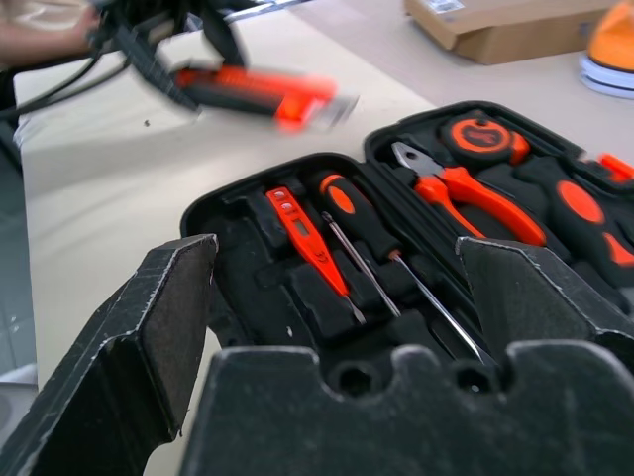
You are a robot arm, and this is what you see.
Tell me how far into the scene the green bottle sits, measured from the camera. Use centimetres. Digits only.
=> no green bottle in this image
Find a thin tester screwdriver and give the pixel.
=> (302,239)
